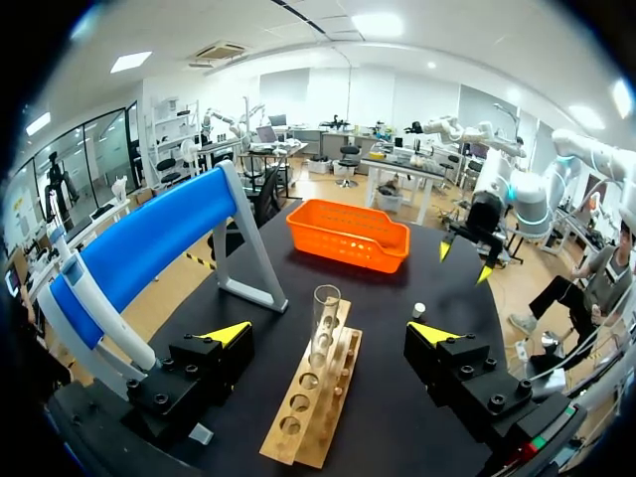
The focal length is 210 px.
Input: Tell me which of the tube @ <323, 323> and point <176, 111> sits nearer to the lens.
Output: The tube @ <323, 323>, by the look of it.
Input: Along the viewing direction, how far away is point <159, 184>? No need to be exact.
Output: Around 3.0 meters.
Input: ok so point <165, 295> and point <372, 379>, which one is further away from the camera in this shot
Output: Point <165, 295> is further away.
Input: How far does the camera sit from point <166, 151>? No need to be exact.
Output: Point <166, 151> sits about 2.9 meters away.
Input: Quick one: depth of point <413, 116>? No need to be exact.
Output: It's 3.8 meters away.
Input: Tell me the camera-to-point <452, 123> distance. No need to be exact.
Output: I'd say 1.9 meters.
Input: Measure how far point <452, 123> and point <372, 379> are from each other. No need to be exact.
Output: It's about 2.7 meters.
